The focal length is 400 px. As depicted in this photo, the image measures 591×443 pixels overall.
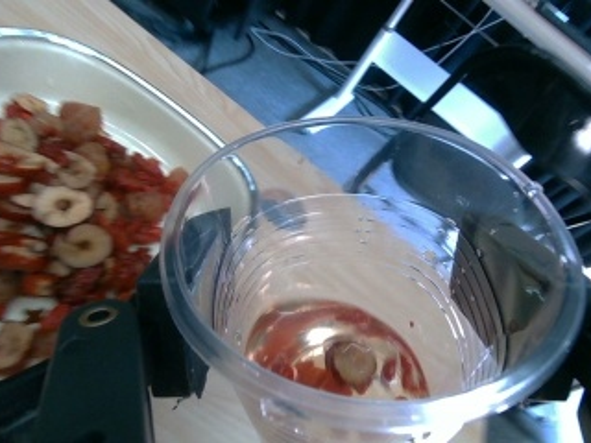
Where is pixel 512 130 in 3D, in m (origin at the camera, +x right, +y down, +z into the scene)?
(0.440, -0.185, 0.799)

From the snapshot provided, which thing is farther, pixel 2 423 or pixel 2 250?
pixel 2 250

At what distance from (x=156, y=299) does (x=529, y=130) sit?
34.79 inches

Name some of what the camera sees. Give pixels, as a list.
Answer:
- clear plastic cup (373,277)

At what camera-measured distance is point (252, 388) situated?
0.06 meters

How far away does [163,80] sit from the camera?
0.41m

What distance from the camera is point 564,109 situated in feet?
2.41

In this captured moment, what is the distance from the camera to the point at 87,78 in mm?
188

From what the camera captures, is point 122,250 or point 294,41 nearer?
point 122,250

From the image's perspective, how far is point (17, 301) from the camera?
5.26 inches

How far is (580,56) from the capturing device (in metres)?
1.07

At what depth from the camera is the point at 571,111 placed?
2.387 feet

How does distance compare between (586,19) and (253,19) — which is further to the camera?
(253,19)

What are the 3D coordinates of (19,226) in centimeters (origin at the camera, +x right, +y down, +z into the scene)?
(-8.8, 0.1, 12.9)

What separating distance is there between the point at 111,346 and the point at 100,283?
0.09 metres

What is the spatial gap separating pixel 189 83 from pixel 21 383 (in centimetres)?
40.1

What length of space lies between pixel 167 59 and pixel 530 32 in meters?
1.14

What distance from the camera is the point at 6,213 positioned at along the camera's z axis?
0.419 ft
